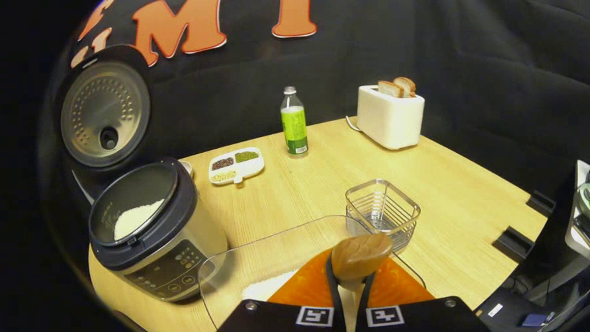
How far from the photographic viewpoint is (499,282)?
0.156 meters

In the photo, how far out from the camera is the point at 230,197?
498mm

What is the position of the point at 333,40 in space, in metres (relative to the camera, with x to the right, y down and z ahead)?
(0.116, -0.544, 0.670)

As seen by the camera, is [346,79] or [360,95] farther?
[346,79]

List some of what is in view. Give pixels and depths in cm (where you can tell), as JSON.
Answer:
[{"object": "light brown wooden spoon", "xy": [359, 256], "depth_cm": 9.9}, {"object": "dark-rimmed silver rice cooker", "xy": [151, 231]}, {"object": "pale wooden counter", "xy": [465, 198], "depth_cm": 33.5}, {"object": "square wire chopstick holder", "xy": [383, 209]}, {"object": "clear glass bowl", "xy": [220, 271]}, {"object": "green-labelled bottle", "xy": [294, 122], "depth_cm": 54.7}]

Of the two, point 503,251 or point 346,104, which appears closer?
point 503,251

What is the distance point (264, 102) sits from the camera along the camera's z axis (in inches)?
29.89

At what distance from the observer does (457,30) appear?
0.498 metres

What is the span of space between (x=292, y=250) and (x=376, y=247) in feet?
0.823

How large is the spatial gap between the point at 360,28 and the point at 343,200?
762 mm

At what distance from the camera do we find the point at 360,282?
0.099 m

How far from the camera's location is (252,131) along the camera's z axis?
0.812 metres

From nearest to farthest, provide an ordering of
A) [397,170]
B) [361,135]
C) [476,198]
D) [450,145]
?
[476,198] < [397,170] < [361,135] < [450,145]

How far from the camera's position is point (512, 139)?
474 millimetres

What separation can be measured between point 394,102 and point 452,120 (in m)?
0.499

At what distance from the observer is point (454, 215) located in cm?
31.0

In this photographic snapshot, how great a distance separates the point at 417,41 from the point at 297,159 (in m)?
0.833

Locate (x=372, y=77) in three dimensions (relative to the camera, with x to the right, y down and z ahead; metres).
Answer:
(0.322, -0.444, 0.802)
